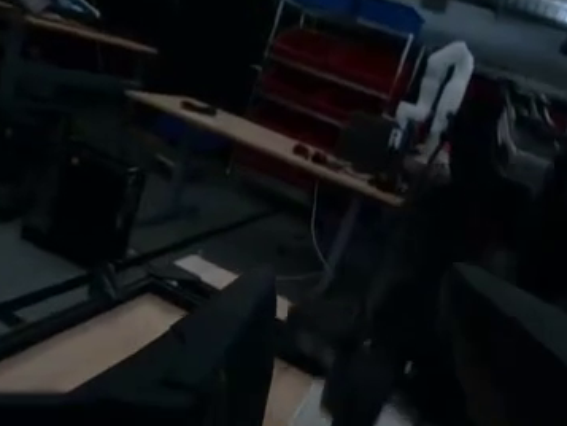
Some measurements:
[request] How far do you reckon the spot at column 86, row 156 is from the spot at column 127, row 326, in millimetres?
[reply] Approximately 1960 millimetres
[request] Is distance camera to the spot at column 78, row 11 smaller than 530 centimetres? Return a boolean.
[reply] True
